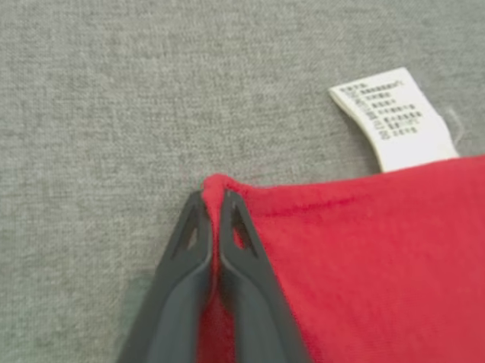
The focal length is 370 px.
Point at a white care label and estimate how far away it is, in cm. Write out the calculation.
Location: (398, 116)
Edge pixels: (366, 78), (424, 163)
Size in the image = √((424 − 366)² + (163 − 78)²) = 103 px
Real size ≈ 3.0 cm
Depth = focal length × real size ÷ size in the image = 370 × 3.0 ÷ 103 = 10.8 cm
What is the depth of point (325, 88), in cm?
10.7
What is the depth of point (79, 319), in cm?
8.0
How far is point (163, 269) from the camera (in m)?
0.075
